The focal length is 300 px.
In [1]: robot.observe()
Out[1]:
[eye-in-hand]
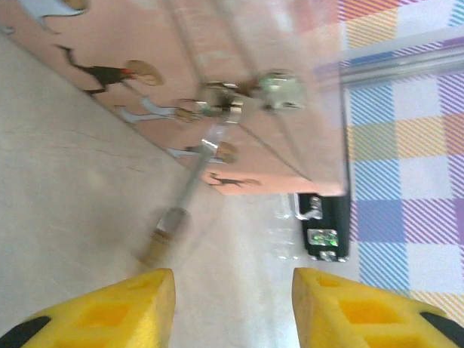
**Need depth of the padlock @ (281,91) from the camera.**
0.097 m.

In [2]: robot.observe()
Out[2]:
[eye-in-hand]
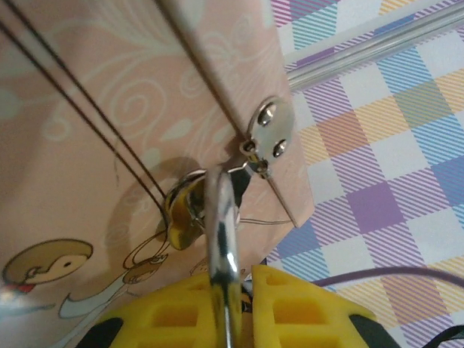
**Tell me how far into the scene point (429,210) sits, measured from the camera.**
0.585 m.

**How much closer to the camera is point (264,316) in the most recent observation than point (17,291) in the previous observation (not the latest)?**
0.027 m.

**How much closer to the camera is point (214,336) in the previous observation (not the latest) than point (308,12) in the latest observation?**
0.343 m.

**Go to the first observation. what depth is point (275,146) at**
0.135 m.

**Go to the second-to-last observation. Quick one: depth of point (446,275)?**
0.548 m.

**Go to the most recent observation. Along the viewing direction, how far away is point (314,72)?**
0.689 m.

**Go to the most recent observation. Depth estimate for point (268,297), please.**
0.071 m.

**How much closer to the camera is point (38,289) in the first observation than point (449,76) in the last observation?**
0.537 m.

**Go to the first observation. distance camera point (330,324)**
0.061 m.

